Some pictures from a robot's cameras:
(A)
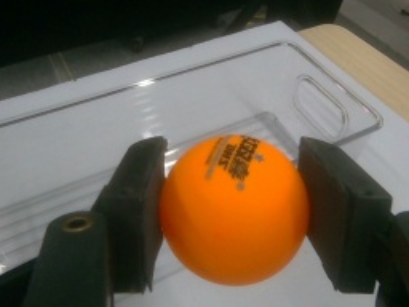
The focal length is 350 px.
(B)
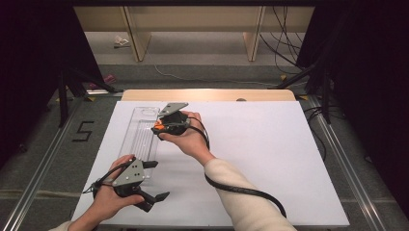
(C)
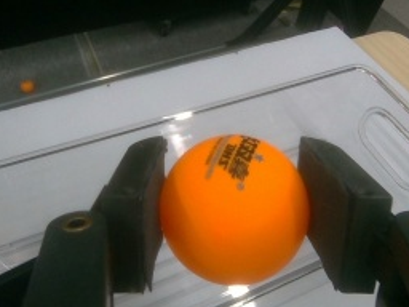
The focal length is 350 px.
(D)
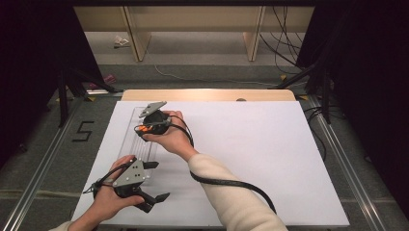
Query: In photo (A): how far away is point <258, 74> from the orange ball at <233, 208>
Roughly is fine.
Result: 8 inches
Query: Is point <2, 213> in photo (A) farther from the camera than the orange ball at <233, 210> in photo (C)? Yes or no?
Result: yes
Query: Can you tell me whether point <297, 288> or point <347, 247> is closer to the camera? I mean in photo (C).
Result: point <347, 247>
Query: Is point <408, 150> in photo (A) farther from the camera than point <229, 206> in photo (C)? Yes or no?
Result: yes
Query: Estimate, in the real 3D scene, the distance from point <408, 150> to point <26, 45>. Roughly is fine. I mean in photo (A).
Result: 44 inches
